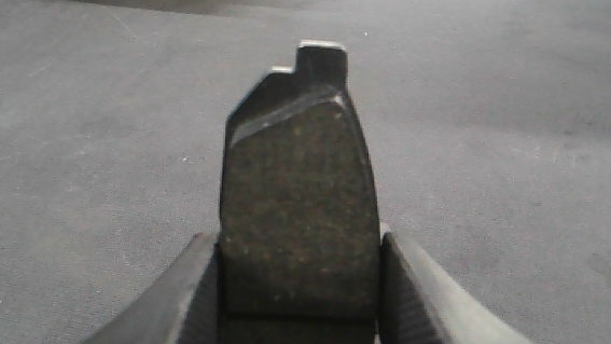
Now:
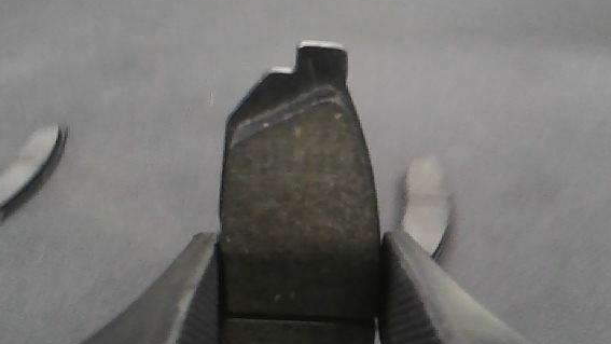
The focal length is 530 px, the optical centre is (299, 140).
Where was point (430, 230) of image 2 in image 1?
hidden
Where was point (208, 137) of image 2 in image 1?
[177, 193]
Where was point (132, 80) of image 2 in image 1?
[108, 136]
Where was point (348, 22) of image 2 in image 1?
hidden
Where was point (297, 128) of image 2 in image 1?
moved
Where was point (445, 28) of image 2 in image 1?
[405, 106]
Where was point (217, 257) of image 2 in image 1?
on the gripper
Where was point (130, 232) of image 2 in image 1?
[93, 280]
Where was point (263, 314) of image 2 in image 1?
moved
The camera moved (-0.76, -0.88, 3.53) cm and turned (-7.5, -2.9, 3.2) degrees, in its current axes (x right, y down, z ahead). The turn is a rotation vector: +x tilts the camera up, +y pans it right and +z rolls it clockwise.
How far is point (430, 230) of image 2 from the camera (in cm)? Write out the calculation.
Same point in image 1: hidden, so can't triangulate
Depth ~ 40.2 cm
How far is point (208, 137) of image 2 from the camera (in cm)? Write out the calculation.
Same point in image 1: (177, 193)
Lens distortion: small
Corrected for the turn = (177, 193) rotated by (7.5, 2.9, -3.2) degrees = (207, 129)
Shift in y = 129 - 137 = -8 px, too small to triangulate
Depth ~ 52.3 cm
